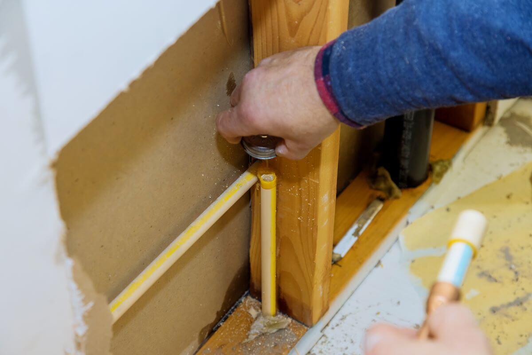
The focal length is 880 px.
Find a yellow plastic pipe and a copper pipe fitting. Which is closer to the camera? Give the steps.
Yellow plastic pipe: at (182, 243), depth ≈ 89.6 cm
Copper pipe fitting: at (436, 301), depth ≈ 67.4 cm
Compare the depths: 67.4 < 89.6
Answer: copper pipe fitting
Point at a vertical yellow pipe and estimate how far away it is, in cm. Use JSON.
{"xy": [267, 240], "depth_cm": 102.3}
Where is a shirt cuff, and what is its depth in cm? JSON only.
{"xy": [326, 85], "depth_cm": 80.7}
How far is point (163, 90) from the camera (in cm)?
83.3
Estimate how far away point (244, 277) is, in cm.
115.1
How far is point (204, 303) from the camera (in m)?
1.069
